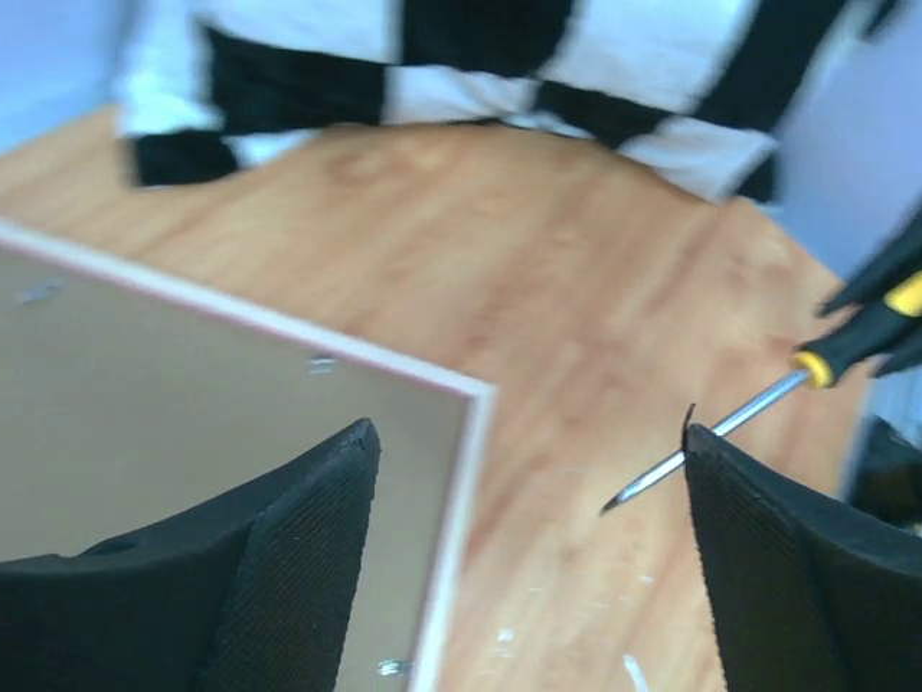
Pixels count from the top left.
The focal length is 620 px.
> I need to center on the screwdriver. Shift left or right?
Easy: right.
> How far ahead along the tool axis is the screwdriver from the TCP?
Something like 8.3 cm.
